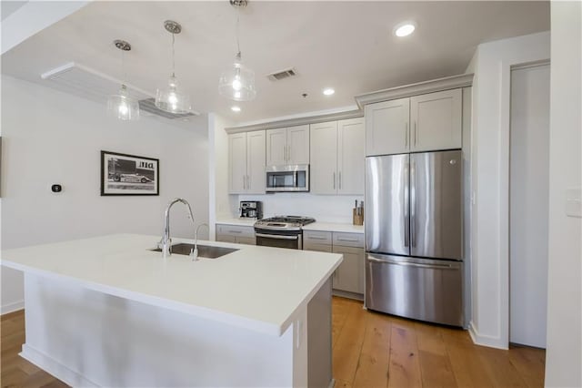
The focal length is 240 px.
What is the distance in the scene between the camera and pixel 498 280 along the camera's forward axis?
1996 millimetres

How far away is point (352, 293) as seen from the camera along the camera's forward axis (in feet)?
9.75

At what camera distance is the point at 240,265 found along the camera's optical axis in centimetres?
138

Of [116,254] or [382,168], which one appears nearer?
[116,254]

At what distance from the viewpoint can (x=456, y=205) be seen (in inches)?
87.4

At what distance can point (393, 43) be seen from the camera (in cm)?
197

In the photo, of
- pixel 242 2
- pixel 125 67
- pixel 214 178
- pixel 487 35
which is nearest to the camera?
pixel 242 2

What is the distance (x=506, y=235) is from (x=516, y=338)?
3.00 ft

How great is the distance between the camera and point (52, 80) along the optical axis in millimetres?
2639

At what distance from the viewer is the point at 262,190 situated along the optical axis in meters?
3.76

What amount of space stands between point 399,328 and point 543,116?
2245 mm

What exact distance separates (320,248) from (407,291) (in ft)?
3.48

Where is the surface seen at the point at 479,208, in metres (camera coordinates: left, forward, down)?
(-1.64, 2.05, 0.12)

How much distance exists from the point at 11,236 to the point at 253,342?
10.5ft

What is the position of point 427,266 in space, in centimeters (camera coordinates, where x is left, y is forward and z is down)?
(-135, 233, 71)

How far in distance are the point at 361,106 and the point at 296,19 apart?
4.50ft

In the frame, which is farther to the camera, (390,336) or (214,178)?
(214,178)

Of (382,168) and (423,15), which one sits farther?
(382,168)

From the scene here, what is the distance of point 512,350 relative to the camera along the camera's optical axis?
6.50 feet

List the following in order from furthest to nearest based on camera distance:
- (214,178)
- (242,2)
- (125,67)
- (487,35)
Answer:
1. (214,178)
2. (125,67)
3. (487,35)
4. (242,2)

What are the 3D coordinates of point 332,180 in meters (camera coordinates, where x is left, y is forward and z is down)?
(-0.58, 3.33, -0.19)

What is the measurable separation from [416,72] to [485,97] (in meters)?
0.70

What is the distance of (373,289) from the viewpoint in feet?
8.54
